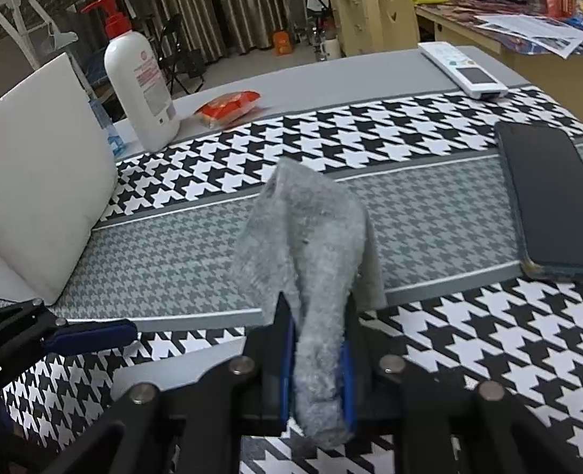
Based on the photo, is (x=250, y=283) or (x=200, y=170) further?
(x=200, y=170)

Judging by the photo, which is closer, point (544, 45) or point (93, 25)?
point (544, 45)

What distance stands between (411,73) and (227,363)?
40.7 cm

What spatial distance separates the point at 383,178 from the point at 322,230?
143 millimetres

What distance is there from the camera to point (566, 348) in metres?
0.119

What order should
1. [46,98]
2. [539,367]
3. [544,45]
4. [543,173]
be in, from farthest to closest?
[544,45], [46,98], [543,173], [539,367]

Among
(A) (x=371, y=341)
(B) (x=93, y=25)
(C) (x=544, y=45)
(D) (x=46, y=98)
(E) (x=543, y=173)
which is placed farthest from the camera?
(B) (x=93, y=25)

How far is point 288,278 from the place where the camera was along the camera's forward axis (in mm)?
109

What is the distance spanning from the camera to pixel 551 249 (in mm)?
145

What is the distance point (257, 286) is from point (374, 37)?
174.6 centimetres

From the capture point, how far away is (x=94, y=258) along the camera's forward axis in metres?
0.259

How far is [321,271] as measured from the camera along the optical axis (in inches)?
4.21

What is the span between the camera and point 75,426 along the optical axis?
5.98 inches

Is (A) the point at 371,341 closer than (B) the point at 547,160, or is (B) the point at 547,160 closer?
(A) the point at 371,341

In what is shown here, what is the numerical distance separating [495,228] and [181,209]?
0.244 meters

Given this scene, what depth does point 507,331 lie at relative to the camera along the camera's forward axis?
13.8 centimetres

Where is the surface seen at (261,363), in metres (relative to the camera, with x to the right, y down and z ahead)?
(-0.009, 0.034, 0.085)

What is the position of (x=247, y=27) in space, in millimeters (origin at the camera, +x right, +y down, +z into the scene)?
(-541, -2349, 3140)

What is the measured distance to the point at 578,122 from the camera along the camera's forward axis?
0.230 meters

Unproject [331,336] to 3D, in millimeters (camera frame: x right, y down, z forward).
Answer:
(11, 29, 93)

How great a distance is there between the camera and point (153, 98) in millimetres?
331

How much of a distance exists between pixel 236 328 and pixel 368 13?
5.722 ft

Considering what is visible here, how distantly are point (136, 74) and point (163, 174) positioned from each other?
119mm
